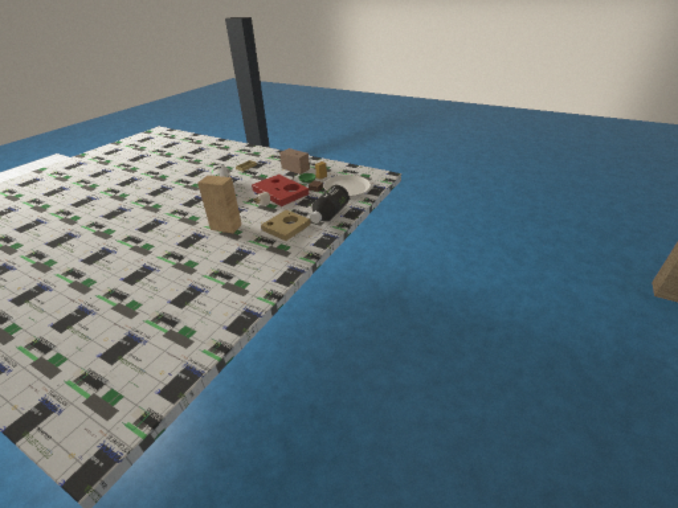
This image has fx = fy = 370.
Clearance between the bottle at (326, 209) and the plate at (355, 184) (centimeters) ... 4
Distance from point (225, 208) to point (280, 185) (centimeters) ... 27
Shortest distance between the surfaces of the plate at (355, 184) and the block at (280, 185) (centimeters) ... 5
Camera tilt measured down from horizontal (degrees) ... 36
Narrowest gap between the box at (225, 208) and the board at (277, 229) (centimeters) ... 7
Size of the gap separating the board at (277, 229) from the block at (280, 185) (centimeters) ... 6
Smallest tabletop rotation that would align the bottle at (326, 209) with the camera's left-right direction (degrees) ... 63
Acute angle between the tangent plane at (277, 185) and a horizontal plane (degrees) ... 1
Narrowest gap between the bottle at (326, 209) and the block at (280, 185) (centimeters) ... 9
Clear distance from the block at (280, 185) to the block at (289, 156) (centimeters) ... 7
